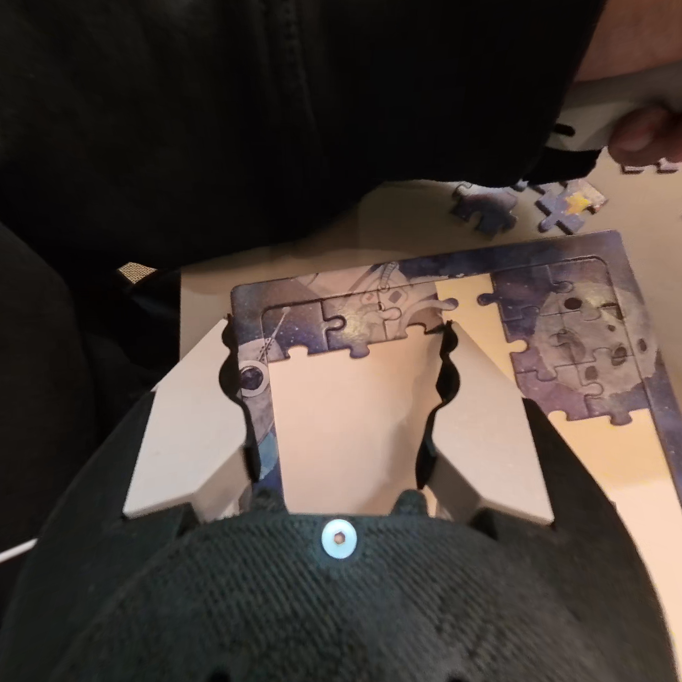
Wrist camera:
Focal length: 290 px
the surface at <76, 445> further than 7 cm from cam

yep

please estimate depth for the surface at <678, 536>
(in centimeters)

around 13.7 cm

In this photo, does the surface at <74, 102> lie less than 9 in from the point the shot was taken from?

yep

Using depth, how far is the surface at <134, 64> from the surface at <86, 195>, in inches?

around 2.3 in

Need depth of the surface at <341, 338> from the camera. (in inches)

around 5.9 in

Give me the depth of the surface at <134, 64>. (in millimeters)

around 97 mm

